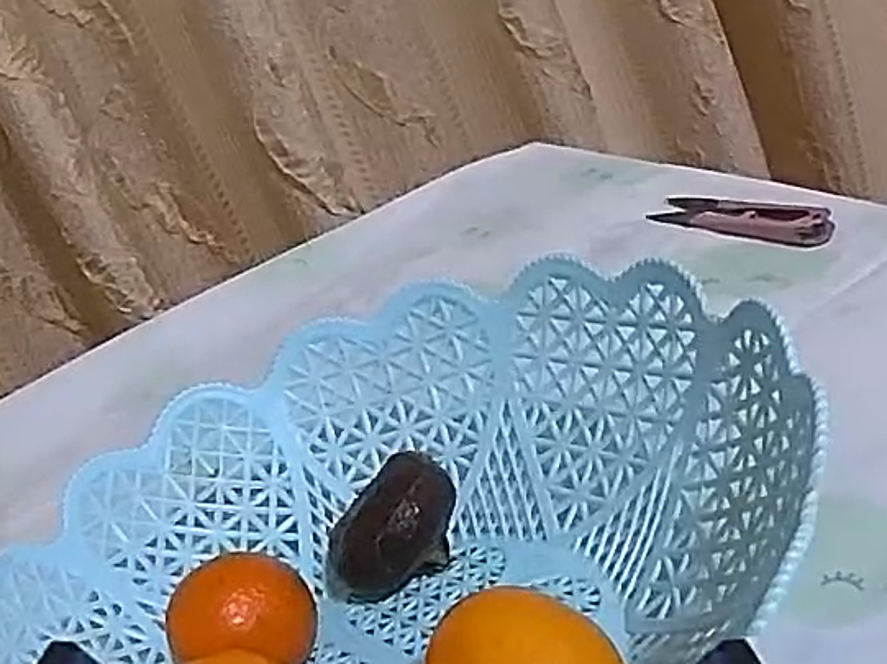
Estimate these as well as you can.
1. In the image, to move the orange @ (240, 602) to the basket @ (632, 446), is the direction down or up?
Up
2. To put the dark fruit @ (386, 536) where the basket @ (632, 446) is, should it go right or left in the photo?
Right
3. right or left: where does the basket @ (632, 446) have to go to get to the orange @ (240, 602)?
Left
4. Is the dark fruit @ (386, 536) over 6cm across? Return a boolean.
False
